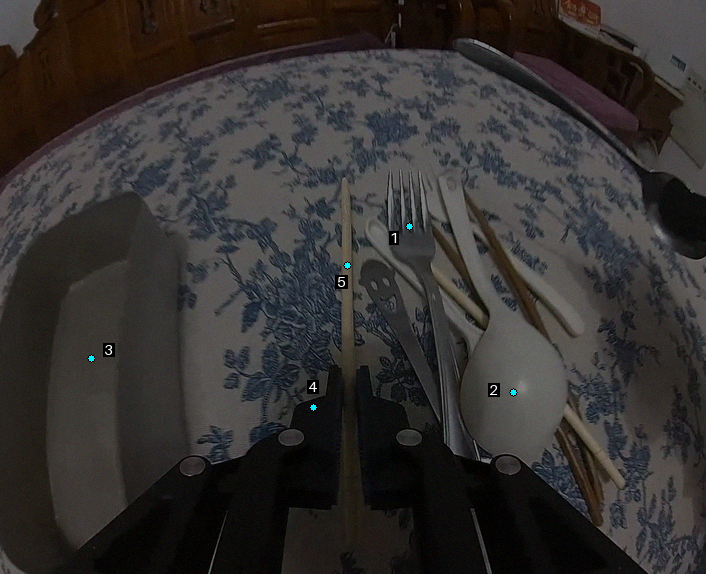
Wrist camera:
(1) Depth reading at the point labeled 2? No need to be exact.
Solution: 116 mm
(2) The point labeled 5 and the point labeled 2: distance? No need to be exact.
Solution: 106 mm
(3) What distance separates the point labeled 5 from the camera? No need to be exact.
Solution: 173 mm
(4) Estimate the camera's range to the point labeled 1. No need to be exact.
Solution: 189 mm
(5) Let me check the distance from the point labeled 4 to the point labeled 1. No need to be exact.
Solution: 129 mm
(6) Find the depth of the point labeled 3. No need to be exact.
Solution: 144 mm
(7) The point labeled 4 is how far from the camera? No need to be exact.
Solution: 94 mm
